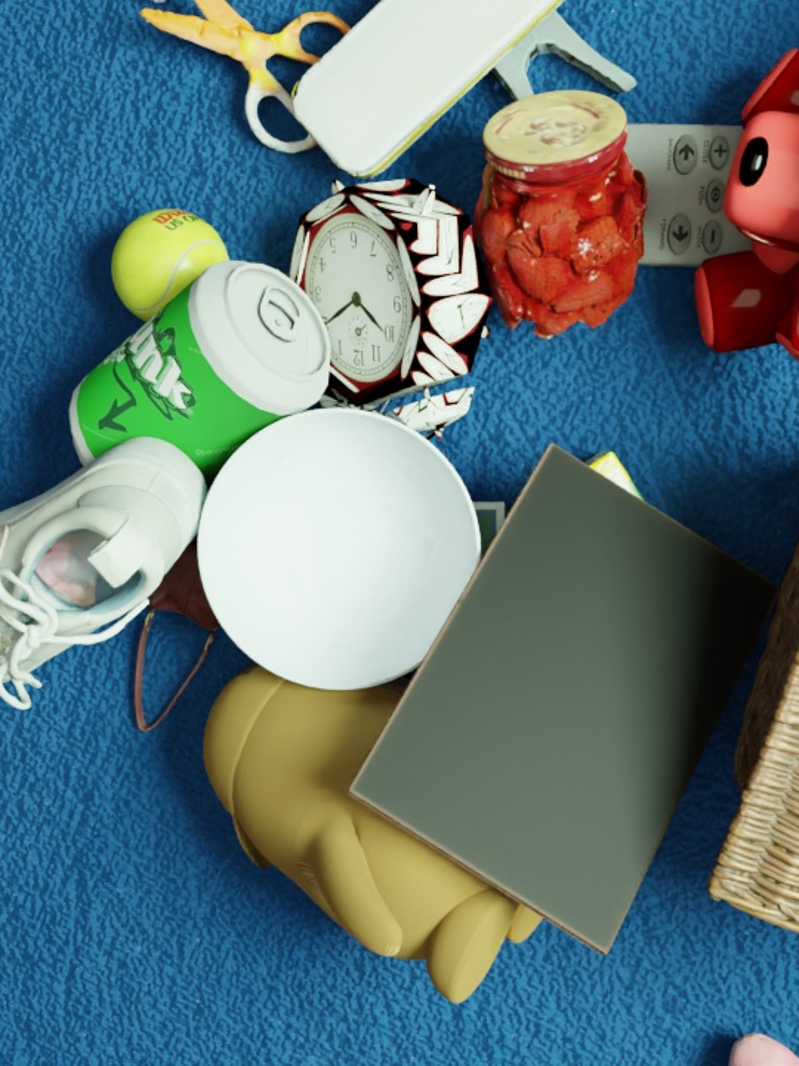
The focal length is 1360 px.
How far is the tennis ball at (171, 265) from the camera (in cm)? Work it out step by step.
Opposite edges: (118, 297), (212, 226)
Actual size ≈ 6.6 cm
Apparent size = √((212 - 118)² + (297 - 226)²) = 118 px
Depth = focal length × actual size / apparent size = 1360 × 6.6 / 118 = 76.1 cm
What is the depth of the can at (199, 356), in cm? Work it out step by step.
Opposite edges: (84, 464), (295, 283)
Actual size ≈ 14.9 cm
Apparent size = √((295 - 84)² + (464 - 283)²) = 278 px
Depth = focal length × actual size / apparent size = 1360 × 14.9 / 278 = 72.9 cm
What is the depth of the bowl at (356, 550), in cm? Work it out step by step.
Opposite edges: (196, 549), (482, 549)
Actual size ≈ 15.2 cm
Apparent size = 482 - 196 = 286 px
Depth = focal length × actual size / apparent size = 1360 × 15.2 / 286 = 72.3 cm
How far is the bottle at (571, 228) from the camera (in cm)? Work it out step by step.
Opposite edges: (555, 91), (555, 335)
Actual size ≈ 12.6 cm
Apparent size = 335 - 91 = 244 px
Depth = focal length × actual size / apparent size = 1360 × 12.6 / 244 = 70.2 cm
